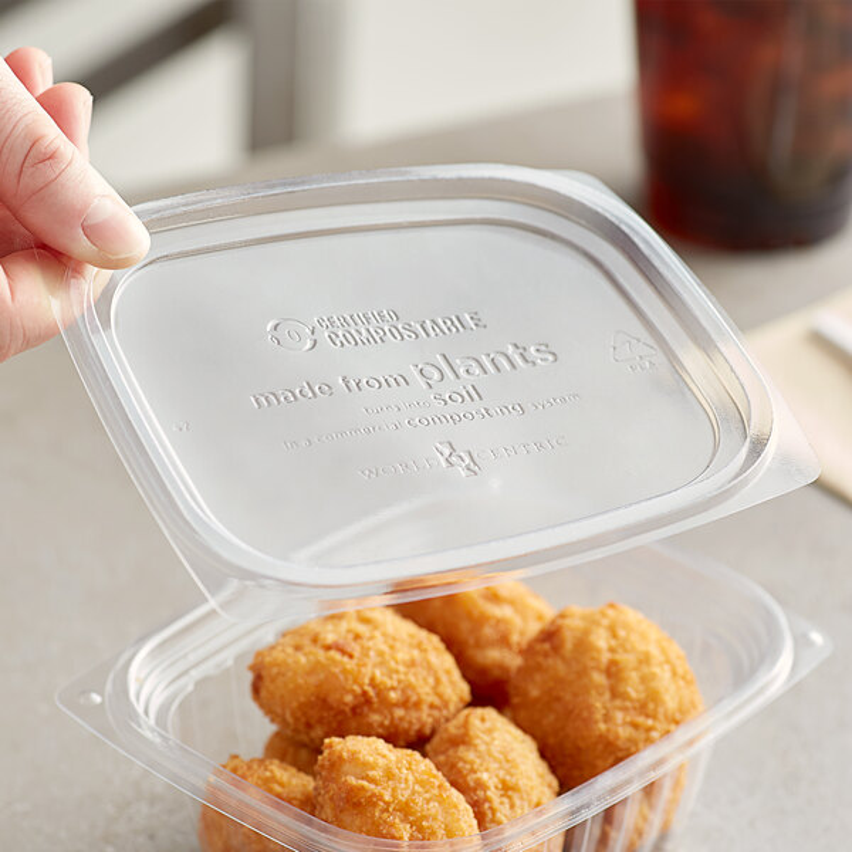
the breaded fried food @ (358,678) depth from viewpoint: 40.1 centimeters.
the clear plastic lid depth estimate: 38.5 centimeters.
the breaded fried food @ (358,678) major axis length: 4.2 centimeters.
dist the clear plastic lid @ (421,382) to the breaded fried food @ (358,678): 6.0 centimeters.
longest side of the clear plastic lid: 12.8 centimeters.
